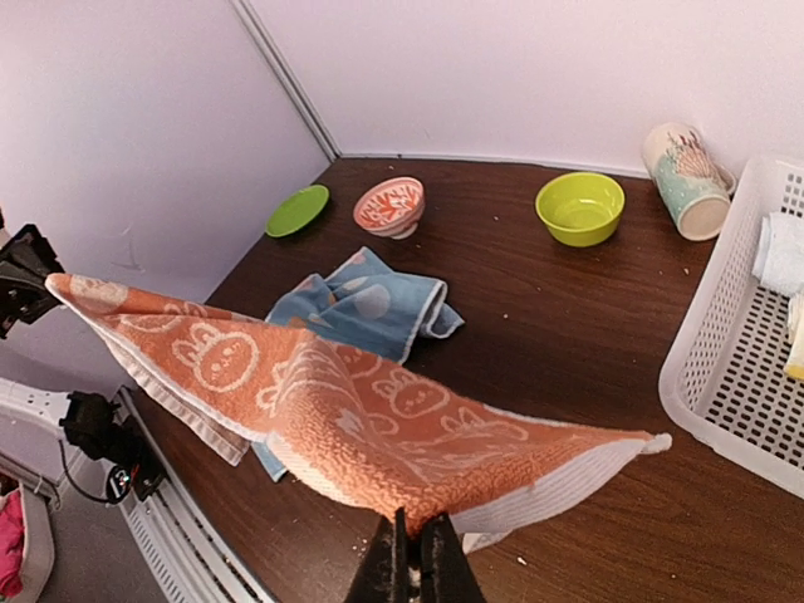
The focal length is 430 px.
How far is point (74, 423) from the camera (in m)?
0.472
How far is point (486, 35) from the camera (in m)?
0.537
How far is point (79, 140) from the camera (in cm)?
56.9
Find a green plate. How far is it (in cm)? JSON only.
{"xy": [298, 209], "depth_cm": 84.5}
